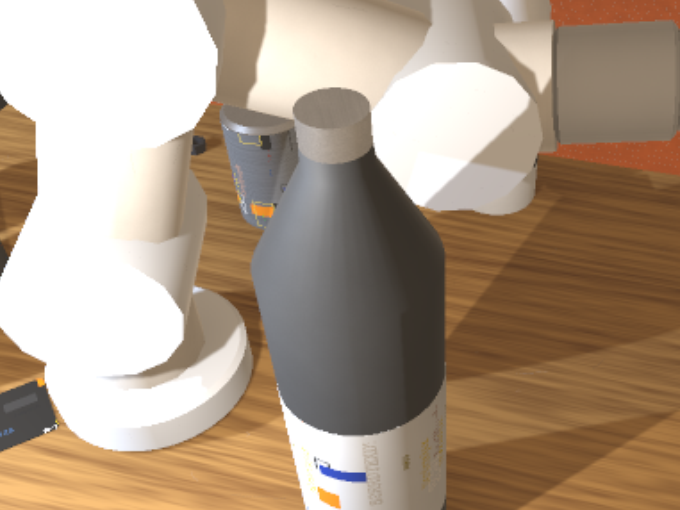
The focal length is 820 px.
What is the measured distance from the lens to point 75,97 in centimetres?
42.2

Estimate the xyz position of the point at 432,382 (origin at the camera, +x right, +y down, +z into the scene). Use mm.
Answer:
(46, 63, 401)

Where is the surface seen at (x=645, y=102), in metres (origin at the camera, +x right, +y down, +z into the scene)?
(0.180, -0.090, 0.468)

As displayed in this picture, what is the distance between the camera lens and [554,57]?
483mm

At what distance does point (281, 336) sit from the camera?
37.2 cm

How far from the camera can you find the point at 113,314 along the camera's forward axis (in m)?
0.521

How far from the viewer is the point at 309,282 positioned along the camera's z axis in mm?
348

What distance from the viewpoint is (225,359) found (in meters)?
0.608

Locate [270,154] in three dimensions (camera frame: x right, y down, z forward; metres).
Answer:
(-0.055, -0.083, 0.705)

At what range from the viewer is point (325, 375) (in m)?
0.372

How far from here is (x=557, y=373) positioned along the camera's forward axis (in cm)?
60.9

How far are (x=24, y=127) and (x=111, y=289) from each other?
0.485 metres

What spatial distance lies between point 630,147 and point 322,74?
1.592m

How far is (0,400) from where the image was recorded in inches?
25.43
